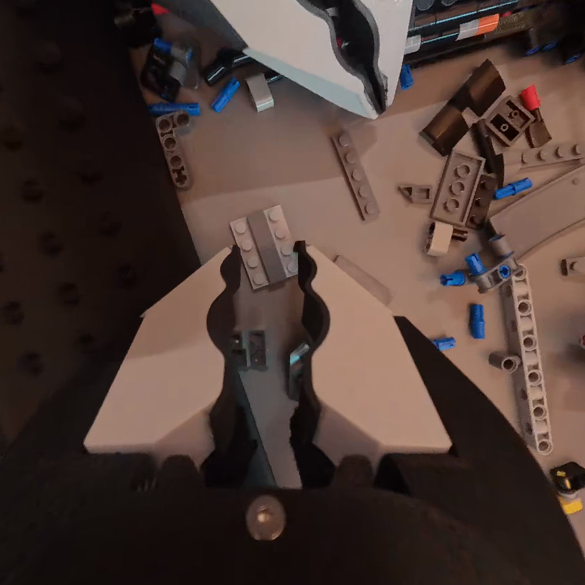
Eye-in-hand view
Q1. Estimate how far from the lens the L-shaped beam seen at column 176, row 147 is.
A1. 5.6 inches

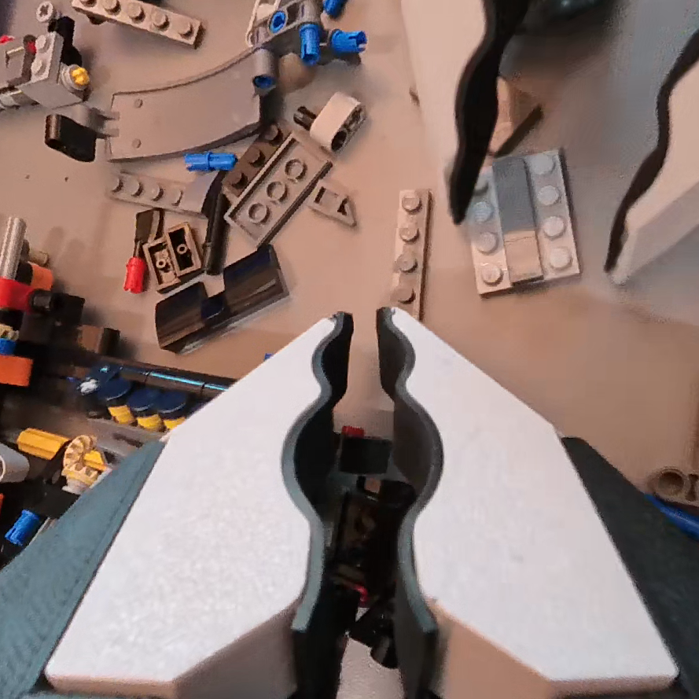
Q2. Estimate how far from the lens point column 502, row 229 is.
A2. 6.2 inches

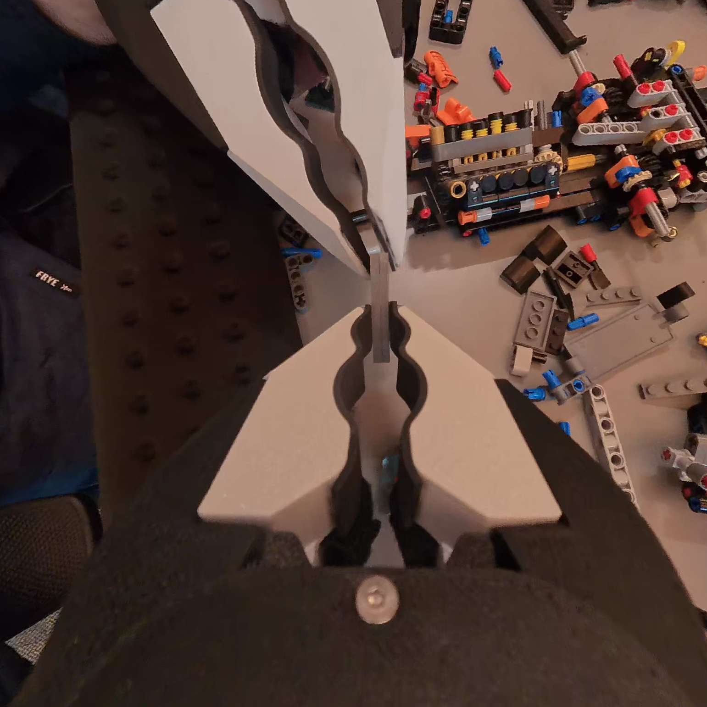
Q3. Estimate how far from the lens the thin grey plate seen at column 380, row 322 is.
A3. 5.5 inches

